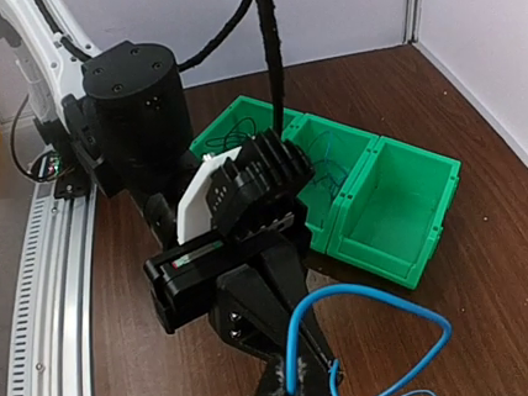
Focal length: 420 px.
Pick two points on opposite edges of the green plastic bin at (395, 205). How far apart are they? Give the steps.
Actual size ≈ 12.8 cm
Opposite edges: (342, 194), (441, 227)
Apparent size = √((441 − 342)² + (227 − 194)²) = 104 px
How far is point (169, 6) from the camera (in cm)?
78.9
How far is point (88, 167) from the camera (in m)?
0.293
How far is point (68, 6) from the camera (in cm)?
72.0
